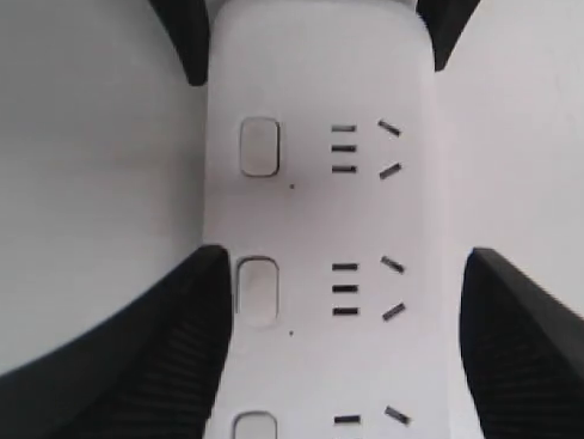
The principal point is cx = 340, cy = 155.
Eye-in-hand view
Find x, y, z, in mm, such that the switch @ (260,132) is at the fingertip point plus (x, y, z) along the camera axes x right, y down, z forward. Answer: (-25, -41, 54)
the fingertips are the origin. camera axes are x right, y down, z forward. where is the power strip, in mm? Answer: (-8, -17, 52)
